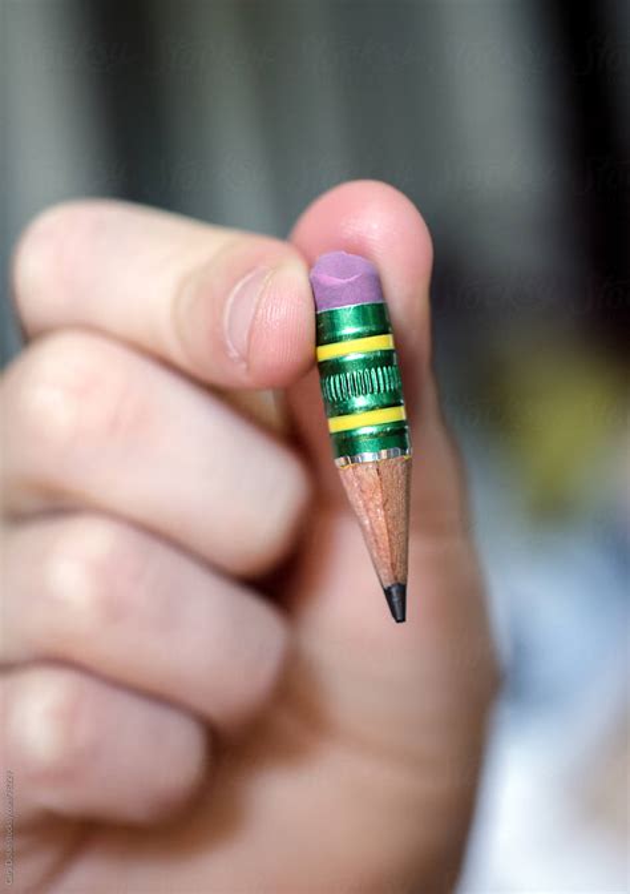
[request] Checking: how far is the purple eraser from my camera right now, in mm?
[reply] 141
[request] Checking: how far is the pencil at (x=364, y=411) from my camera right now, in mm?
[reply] 135
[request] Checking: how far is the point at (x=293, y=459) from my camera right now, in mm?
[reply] 199
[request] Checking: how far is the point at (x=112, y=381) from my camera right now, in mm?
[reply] 194
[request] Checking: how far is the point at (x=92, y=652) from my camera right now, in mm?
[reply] 190
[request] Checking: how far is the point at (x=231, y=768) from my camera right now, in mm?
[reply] 208
